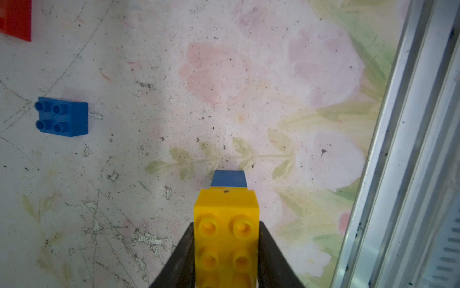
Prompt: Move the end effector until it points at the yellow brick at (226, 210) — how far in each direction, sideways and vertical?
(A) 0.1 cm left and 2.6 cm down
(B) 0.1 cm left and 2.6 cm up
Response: B

